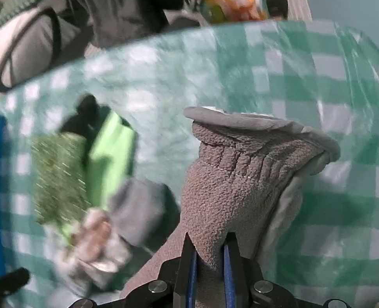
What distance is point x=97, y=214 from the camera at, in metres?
~0.216 metres
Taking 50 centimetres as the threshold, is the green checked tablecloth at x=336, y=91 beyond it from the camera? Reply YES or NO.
NO
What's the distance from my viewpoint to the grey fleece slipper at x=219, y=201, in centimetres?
~11.8 centimetres
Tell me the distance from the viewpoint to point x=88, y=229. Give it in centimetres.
~21.5 centimetres
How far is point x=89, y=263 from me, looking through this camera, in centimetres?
~20.8 centimetres
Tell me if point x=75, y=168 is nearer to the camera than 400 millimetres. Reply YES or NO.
YES
